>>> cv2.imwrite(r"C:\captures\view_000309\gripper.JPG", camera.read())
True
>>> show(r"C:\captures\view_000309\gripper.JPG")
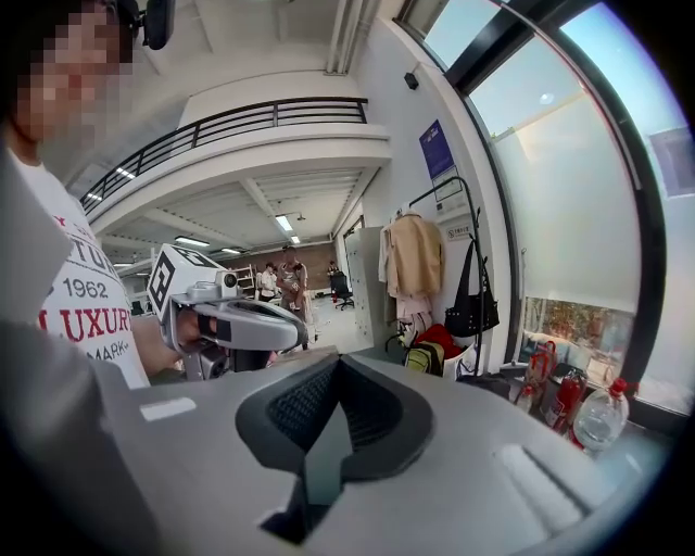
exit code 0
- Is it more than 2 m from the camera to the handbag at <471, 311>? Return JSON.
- {"result": false}
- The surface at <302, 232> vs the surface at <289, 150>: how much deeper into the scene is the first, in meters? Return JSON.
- {"result_m": 3.77}
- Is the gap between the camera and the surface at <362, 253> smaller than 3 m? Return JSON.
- {"result": true}
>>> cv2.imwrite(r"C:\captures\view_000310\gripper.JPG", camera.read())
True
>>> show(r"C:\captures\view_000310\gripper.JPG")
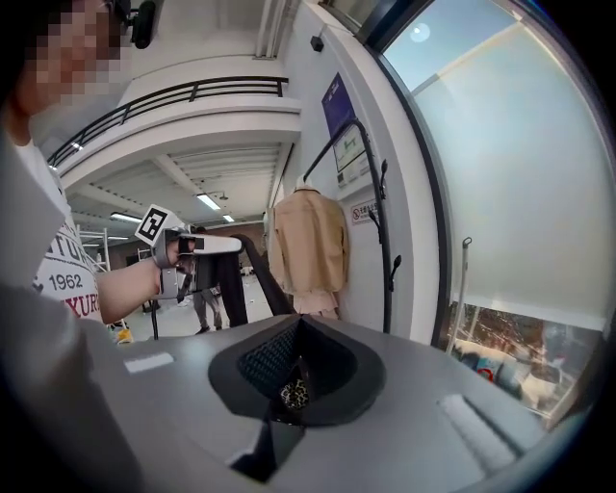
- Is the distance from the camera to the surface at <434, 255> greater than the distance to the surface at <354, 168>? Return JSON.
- {"result": false}
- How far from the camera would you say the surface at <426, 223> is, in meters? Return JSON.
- {"result_m": 0.56}
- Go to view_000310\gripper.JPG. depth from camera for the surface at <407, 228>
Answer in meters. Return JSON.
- {"result_m": 0.53}
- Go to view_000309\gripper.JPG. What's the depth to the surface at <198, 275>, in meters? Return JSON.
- {"result_m": 0.15}
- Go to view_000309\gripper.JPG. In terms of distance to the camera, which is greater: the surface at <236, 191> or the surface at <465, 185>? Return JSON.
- {"result": "surface at <236, 191>"}
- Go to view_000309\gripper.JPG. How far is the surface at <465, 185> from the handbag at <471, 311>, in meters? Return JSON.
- {"result_m": 0.79}
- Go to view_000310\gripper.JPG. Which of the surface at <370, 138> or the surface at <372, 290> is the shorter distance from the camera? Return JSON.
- {"result": "surface at <370, 138>"}
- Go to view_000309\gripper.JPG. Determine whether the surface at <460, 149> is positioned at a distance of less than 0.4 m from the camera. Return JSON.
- {"result": false}
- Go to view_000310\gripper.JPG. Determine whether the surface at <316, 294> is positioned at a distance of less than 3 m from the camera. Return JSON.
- {"result": true}
